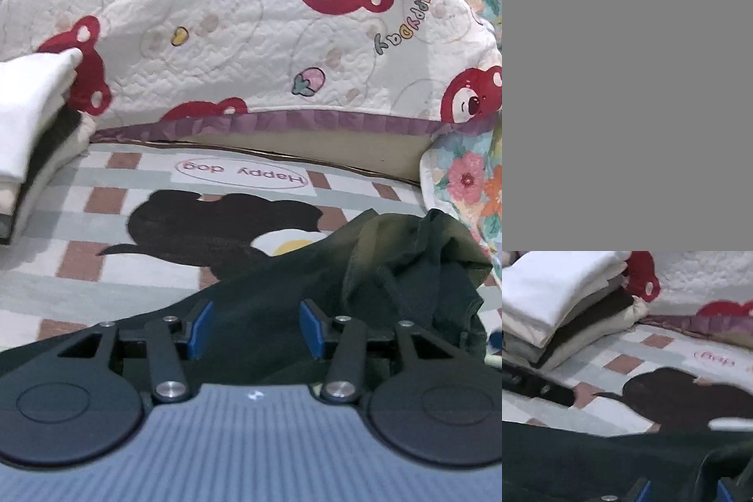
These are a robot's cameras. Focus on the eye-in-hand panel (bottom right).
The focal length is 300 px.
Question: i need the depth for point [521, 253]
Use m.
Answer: 1.069 m.

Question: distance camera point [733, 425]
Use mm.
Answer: 493 mm.

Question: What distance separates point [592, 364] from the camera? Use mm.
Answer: 706 mm.

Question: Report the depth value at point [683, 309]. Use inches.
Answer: 30.7 in.

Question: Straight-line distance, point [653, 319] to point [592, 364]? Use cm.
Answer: 25.5 cm.

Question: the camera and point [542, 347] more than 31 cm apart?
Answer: Yes.

